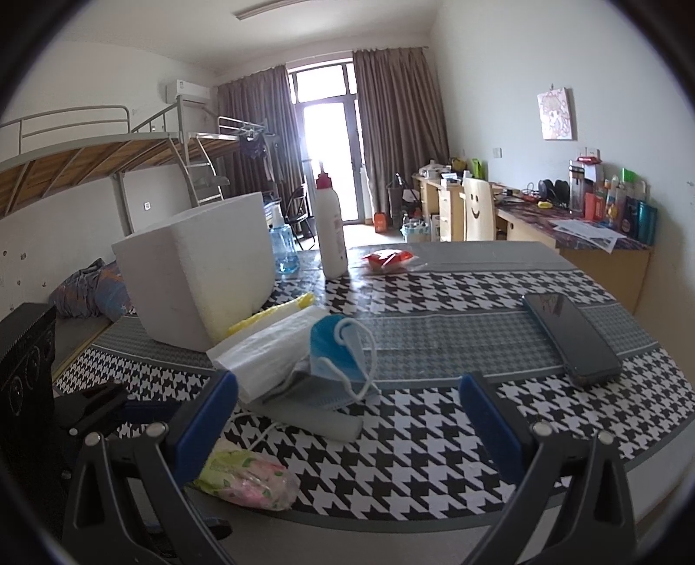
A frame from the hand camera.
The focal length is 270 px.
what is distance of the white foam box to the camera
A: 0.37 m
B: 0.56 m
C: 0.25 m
C
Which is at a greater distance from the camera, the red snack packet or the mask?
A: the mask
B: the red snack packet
B
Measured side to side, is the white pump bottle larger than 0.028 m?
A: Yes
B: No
A
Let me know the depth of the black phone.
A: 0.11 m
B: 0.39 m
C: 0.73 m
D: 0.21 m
D
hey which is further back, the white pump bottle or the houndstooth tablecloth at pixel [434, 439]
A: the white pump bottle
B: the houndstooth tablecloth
A
